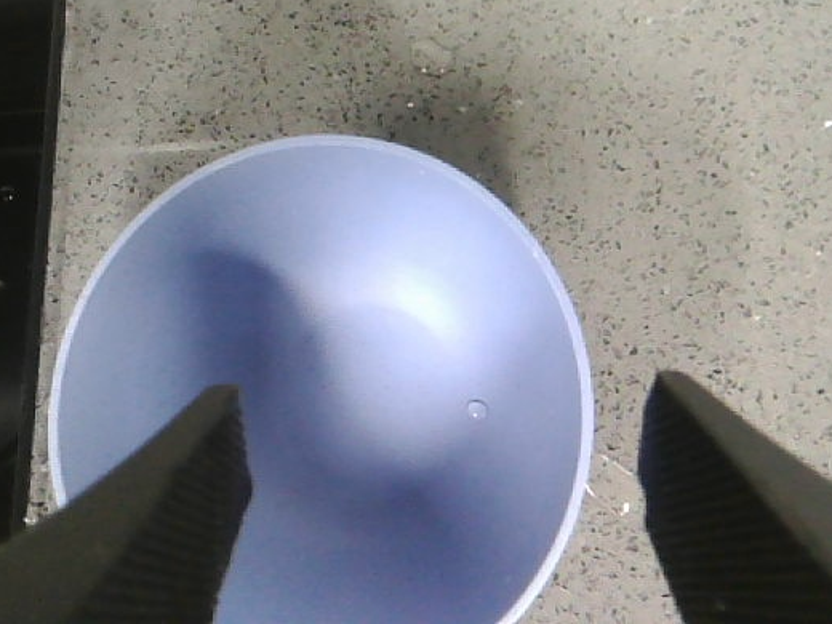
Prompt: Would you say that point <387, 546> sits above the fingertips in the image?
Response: no

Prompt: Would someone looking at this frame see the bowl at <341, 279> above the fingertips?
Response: yes

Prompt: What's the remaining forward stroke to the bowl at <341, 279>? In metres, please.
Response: 0.15 m

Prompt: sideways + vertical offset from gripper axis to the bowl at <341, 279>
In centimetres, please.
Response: left: 4 cm and down: 4 cm

